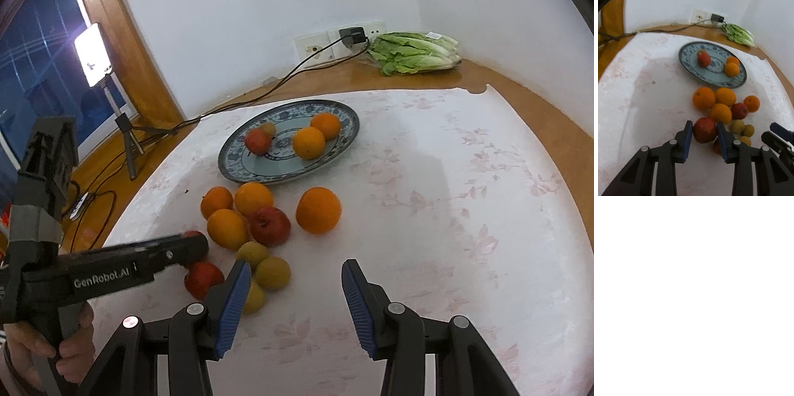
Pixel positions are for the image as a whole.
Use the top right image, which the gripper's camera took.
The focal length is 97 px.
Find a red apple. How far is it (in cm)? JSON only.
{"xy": [705, 130], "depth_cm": 10.9}
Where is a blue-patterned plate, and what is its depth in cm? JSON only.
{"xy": [712, 82], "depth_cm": 19.0}
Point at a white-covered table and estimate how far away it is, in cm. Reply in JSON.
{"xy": [637, 101], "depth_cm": 13.0}
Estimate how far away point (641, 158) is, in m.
0.052
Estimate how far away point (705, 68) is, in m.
0.211
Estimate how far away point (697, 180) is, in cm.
9.8
